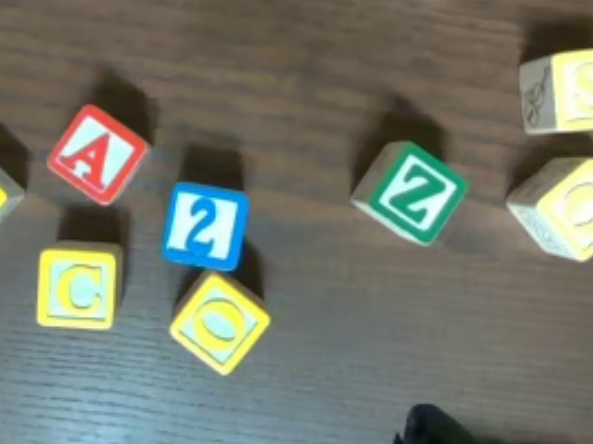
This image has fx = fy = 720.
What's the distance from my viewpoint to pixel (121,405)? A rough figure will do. 0.31 m
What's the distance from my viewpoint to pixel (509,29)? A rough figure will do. 0.32 m
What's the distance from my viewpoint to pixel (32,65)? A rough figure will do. 0.29 m
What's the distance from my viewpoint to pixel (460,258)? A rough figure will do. 0.32 m
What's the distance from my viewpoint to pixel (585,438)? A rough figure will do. 0.34 m
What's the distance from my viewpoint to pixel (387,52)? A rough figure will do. 0.31 m
